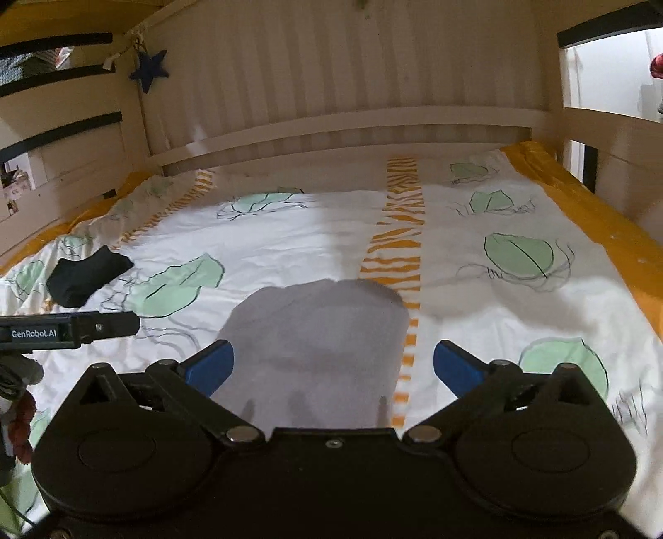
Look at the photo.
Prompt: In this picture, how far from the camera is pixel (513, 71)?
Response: 793 millimeters

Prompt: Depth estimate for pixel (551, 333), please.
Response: 284 millimeters

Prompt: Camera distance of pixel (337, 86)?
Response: 1001 millimeters

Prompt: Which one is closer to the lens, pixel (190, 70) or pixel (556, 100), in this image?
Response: pixel (556, 100)

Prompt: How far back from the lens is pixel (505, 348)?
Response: 282 millimeters

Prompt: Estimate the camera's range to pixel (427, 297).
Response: 394 millimeters

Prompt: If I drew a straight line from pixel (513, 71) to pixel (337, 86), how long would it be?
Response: 666 millimeters

